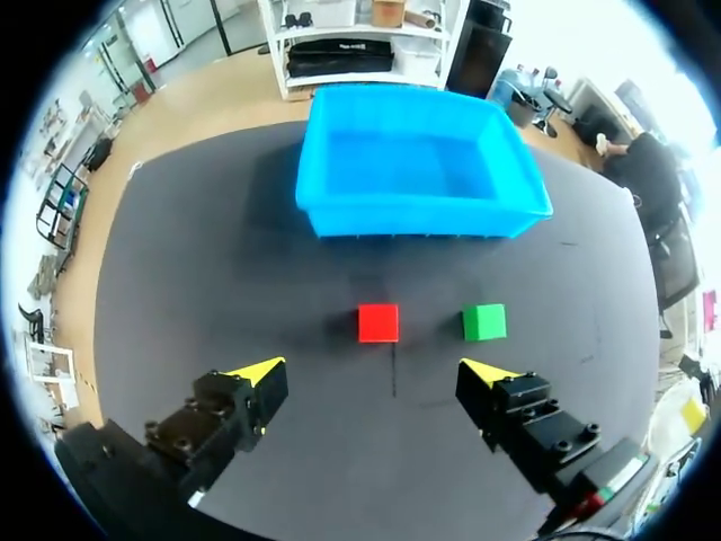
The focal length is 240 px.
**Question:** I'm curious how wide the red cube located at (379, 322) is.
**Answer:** 3.2cm

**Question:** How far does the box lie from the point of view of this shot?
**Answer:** 18.5cm

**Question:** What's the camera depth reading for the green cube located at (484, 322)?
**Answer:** 18.1cm

